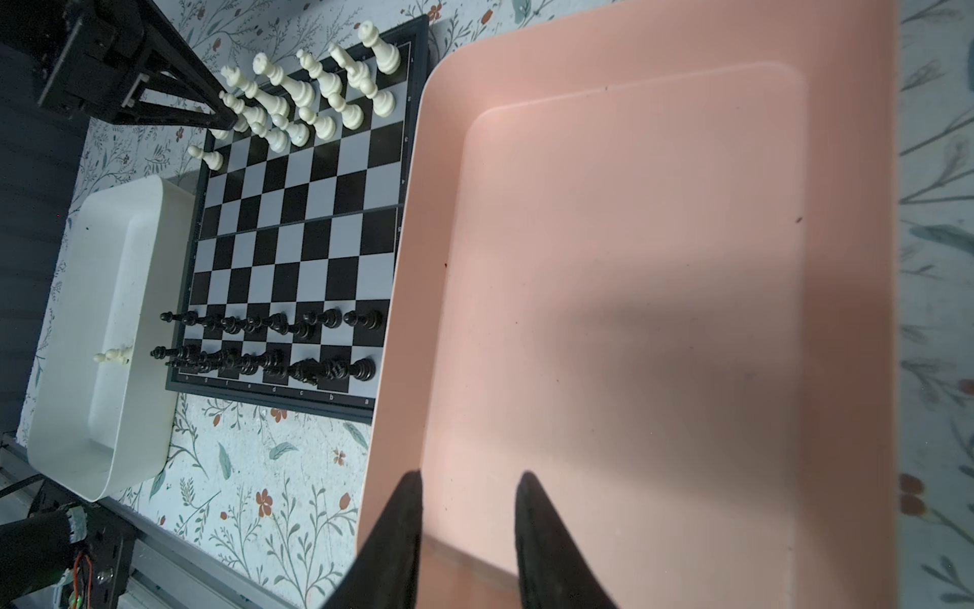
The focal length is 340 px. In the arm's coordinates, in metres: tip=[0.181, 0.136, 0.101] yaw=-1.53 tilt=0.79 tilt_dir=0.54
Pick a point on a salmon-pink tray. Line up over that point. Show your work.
Salmon-pink tray: at (658, 264)
Where the gripper would land: (543, 437)
Gap right in the image ~ 0.059 m
Gap up in the image ~ 0.078 m
Image right, in the arm's axes = (cos(yaw), sin(yaw)) = (cos(-1.53), sin(-1.53)) = (0.041, -0.999)
Image up, in the arm's axes = (-sin(yaw), cos(yaw)) = (0.999, 0.041)
Move = gap right * image right + gap up * image up = 0.059 * (0.041, -0.999) + 0.078 * (0.999, 0.041) = (0.080, -0.056) m
Target = tip + move = (0.181, 0.136) + (0.080, -0.056) = (0.261, 0.080) m
Length of the move = sqrt(0.080**2 + (-0.056)**2) = 0.098 m
Lined up before the move (within 0.02 m)? 0.098 >= 0.02, so no
